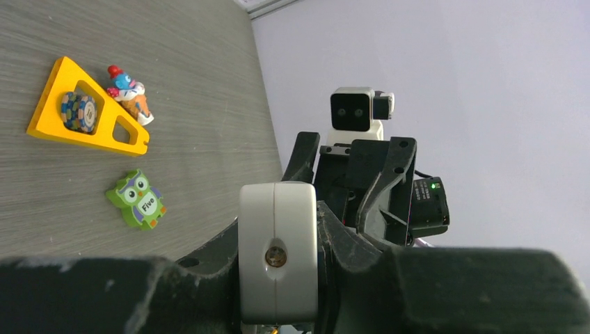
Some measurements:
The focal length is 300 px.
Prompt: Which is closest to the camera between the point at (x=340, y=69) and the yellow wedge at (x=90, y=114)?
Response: the yellow wedge at (x=90, y=114)

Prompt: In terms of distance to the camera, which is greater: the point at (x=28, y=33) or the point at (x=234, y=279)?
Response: the point at (x=28, y=33)

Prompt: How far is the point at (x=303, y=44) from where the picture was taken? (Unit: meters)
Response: 0.877 m

